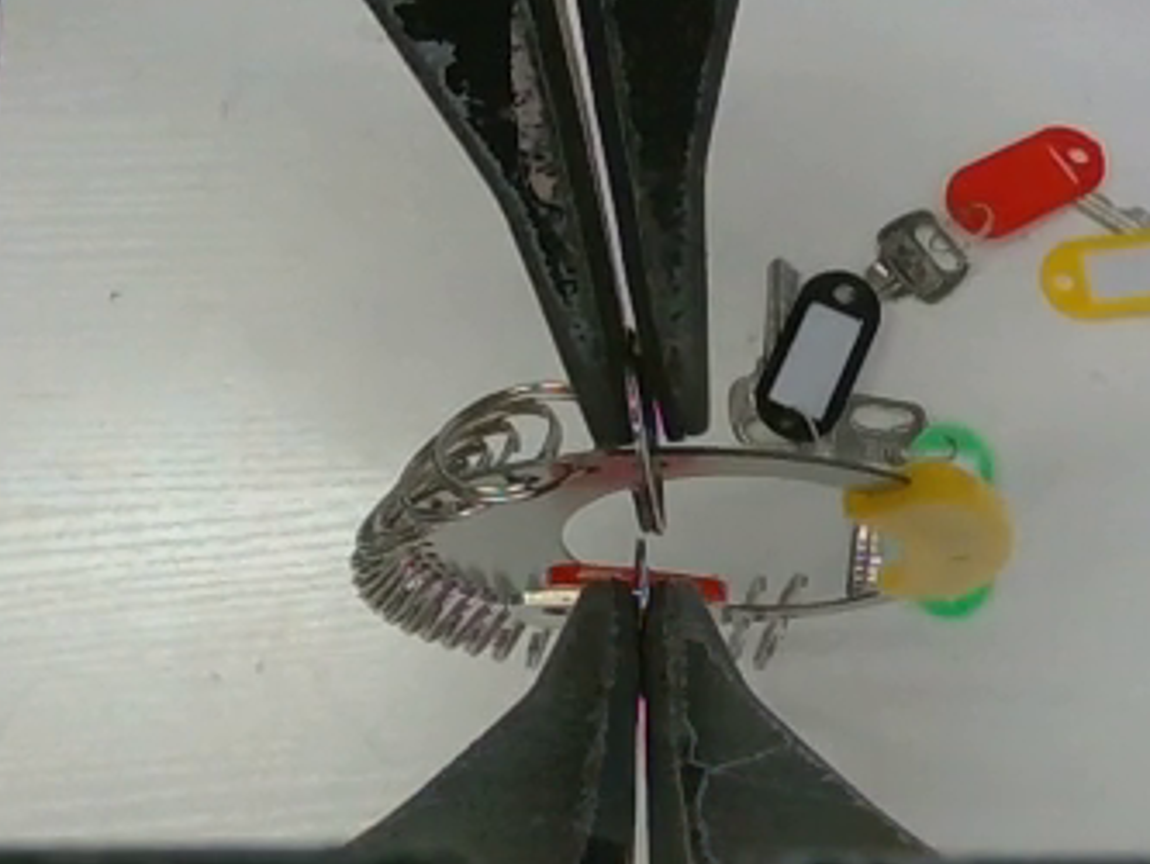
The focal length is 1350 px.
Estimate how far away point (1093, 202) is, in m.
0.362
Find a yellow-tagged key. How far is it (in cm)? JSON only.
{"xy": [1131, 267], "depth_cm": 35.6}
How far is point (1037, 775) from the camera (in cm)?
31.5
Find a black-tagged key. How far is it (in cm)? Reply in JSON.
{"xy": [820, 354], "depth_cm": 33.6}
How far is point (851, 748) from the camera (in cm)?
31.3
